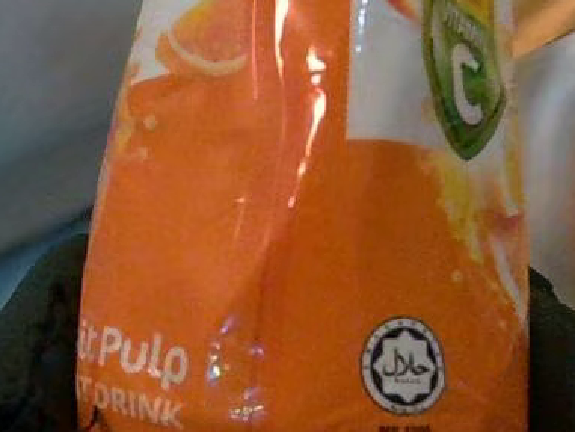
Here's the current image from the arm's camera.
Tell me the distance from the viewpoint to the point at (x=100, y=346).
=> 6.3 centimeters
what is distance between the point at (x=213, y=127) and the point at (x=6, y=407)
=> 3.5 centimeters
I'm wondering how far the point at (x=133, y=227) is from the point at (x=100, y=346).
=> 1.3 centimeters
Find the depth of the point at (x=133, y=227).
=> 6.4 centimeters
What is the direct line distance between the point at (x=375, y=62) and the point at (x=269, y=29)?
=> 1.1 centimeters
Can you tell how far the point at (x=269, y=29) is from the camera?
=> 6.2 centimeters
